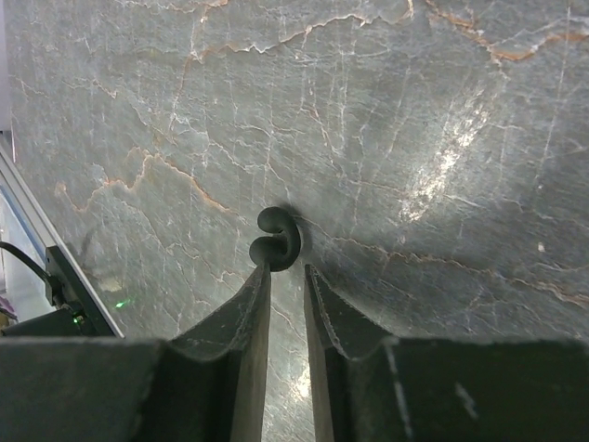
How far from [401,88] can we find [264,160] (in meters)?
0.066

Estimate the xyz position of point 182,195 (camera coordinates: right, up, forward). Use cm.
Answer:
(-6.3, 1.4, 20.5)

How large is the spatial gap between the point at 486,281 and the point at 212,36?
0.150 m

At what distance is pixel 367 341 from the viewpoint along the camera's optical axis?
73mm

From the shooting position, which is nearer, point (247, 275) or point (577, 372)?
point (577, 372)

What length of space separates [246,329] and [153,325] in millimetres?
209

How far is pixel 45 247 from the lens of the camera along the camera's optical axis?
0.406 meters

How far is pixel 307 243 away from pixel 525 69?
3.69 inches

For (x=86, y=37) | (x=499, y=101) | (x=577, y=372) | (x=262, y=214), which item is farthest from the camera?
(x=86, y=37)

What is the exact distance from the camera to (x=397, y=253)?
0.126 metres

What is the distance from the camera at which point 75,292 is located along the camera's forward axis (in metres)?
0.338

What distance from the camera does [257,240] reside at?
0.529ft

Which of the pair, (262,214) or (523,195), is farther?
(262,214)

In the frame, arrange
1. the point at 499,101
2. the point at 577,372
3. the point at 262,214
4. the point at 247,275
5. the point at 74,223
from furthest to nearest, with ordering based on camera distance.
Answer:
the point at 74,223 > the point at 247,275 > the point at 262,214 > the point at 499,101 > the point at 577,372

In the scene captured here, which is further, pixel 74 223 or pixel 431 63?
pixel 74 223

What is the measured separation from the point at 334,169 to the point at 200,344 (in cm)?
8.5

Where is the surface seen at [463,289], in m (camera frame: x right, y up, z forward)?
(0.053, -0.021, 0.113)

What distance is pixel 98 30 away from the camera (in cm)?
23.2

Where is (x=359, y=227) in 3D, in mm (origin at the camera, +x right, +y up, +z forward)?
(24, -2, 134)

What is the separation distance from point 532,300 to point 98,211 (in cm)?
29.4

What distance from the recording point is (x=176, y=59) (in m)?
0.185

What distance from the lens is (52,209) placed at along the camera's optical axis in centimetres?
36.7

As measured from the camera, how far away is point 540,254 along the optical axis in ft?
0.322
